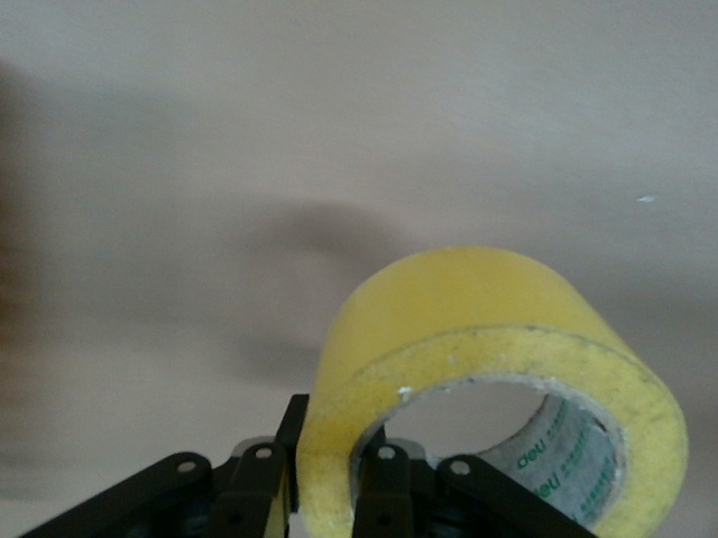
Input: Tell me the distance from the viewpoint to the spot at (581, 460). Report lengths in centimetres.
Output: 14.1cm
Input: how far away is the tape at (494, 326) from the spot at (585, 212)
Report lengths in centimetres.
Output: 19.8cm
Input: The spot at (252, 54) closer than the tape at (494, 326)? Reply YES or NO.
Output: NO
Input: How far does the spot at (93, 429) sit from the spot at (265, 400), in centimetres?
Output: 11.6cm
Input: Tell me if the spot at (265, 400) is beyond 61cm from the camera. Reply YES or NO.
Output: NO
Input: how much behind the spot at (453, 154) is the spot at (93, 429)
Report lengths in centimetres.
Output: 4.1cm
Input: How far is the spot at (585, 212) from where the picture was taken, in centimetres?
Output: 26.4cm
